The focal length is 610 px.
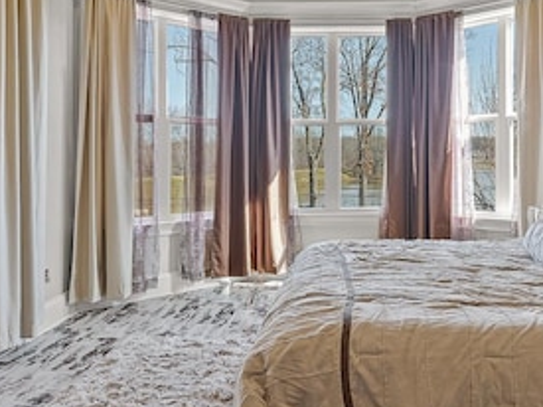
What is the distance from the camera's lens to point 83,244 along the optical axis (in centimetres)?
412

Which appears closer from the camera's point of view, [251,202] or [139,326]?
[139,326]

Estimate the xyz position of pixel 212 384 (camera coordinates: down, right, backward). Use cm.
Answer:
(77, -24, -269)

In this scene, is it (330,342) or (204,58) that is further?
(204,58)

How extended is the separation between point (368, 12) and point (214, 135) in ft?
5.15

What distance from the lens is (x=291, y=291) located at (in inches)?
72.4

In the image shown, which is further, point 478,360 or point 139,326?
point 139,326

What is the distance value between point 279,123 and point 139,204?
1267 millimetres

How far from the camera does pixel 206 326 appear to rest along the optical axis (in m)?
3.67

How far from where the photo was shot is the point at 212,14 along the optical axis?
474 centimetres

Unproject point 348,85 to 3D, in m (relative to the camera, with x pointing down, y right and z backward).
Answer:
(-0.99, 0.66, -5.07)

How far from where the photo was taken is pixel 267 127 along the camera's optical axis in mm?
4846

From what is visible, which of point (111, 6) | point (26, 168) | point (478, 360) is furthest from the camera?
point (111, 6)

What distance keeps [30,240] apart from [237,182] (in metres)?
1.73

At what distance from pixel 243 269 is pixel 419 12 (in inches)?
96.2

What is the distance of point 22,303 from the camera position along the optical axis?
11.5 ft

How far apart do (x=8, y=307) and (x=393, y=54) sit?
321 cm

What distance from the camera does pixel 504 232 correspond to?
4.27 m

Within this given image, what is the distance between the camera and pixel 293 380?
1.35 m

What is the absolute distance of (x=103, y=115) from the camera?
420cm

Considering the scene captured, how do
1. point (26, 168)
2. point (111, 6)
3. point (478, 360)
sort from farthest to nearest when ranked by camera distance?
point (111, 6) > point (26, 168) > point (478, 360)

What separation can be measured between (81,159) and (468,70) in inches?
114

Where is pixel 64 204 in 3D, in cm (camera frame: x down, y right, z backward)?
(0, -132, -412)
